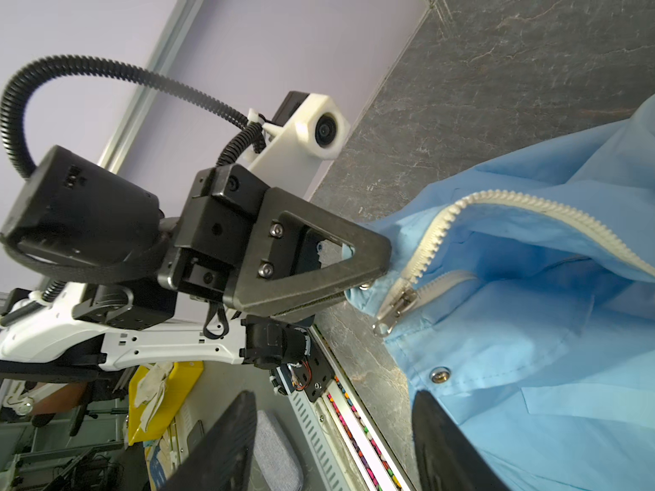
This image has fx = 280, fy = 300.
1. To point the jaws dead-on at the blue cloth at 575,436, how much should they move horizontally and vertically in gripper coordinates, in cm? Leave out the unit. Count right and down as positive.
(24.2, 19.8)
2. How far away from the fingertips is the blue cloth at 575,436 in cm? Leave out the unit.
33.1
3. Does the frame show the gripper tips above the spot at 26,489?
yes
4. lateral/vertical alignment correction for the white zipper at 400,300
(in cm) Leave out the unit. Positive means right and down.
(3.2, -0.9)
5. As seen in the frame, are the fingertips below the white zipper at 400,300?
yes
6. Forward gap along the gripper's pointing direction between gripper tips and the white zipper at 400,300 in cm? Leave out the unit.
4.1
